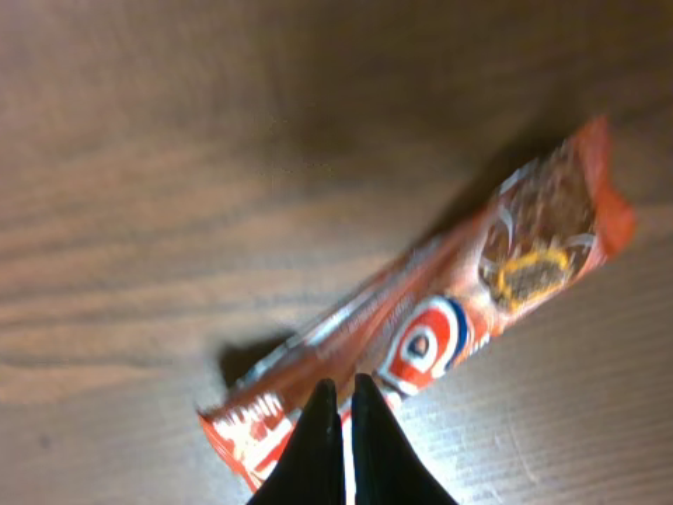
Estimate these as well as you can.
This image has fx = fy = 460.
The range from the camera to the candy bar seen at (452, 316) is 0.157 m.
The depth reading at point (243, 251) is 0.176 m.
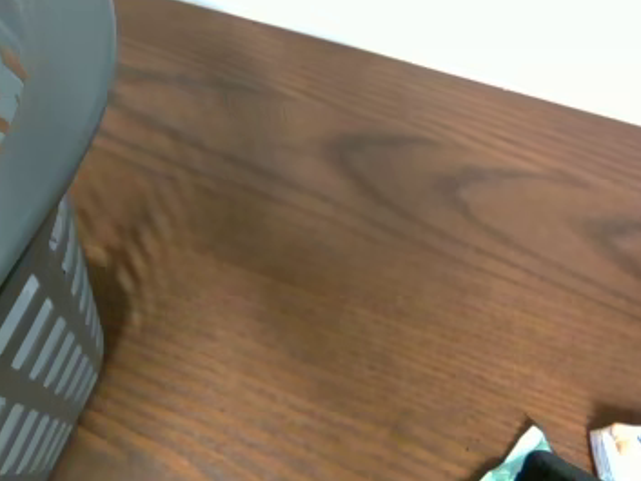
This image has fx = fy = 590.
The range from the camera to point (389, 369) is 0.397 m.
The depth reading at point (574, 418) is 0.404 m.
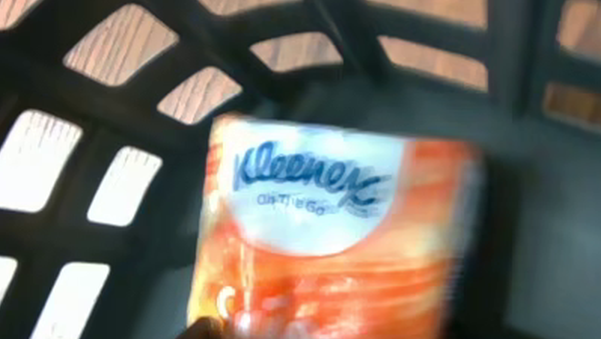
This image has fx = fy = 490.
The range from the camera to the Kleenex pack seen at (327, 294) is 0.081 m.
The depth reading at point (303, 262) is 0.083 m.
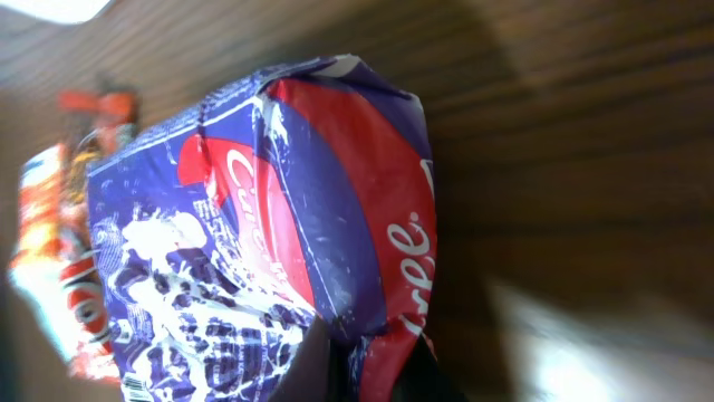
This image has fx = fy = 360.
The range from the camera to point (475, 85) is 0.092 m.
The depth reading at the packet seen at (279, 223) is 0.075 m.
